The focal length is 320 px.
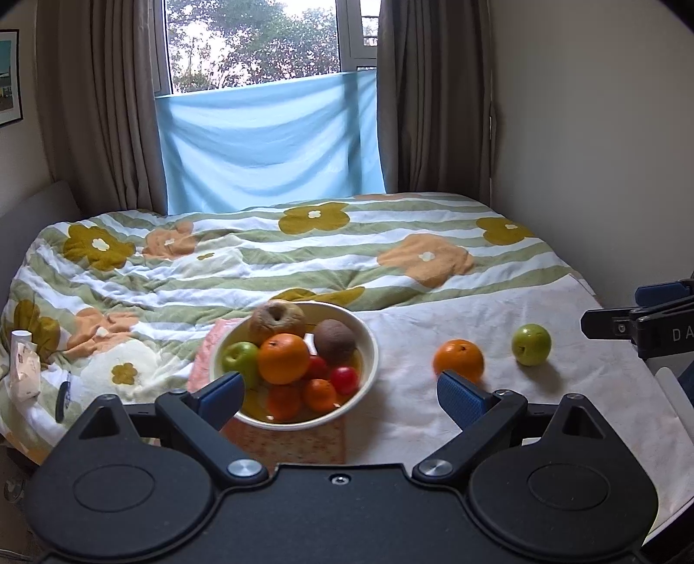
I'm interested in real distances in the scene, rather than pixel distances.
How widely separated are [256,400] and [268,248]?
2.495 ft

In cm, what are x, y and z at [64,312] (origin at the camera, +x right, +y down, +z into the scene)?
(-83.4, 3.4, 71.3)

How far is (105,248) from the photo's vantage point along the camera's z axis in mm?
978

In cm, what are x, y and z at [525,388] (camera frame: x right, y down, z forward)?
(22.3, 10.5, 33.5)

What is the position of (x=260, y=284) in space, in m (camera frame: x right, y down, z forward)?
(-0.224, -0.046, 0.895)

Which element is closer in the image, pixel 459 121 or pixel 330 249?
pixel 330 249

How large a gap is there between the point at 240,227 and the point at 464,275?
0.790 meters

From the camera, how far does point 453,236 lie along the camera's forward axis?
1051mm

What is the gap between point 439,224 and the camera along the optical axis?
1127 millimetres

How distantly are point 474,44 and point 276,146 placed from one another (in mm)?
1100

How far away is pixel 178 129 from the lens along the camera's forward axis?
1.293 metres

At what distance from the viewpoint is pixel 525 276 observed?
801 millimetres

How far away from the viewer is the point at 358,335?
40.2 centimetres

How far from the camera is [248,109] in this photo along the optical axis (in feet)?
4.316

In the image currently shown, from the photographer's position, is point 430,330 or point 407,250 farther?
point 407,250

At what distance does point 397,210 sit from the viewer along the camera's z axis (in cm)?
121.1

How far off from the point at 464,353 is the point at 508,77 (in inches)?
55.28

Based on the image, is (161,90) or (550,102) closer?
(550,102)

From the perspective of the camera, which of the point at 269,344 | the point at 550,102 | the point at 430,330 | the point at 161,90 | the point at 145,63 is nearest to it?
the point at 269,344

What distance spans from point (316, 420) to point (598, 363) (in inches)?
15.33

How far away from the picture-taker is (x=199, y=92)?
121.7cm

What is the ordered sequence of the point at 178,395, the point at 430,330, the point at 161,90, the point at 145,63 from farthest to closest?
the point at 161,90, the point at 145,63, the point at 430,330, the point at 178,395

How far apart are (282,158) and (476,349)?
1.446 m
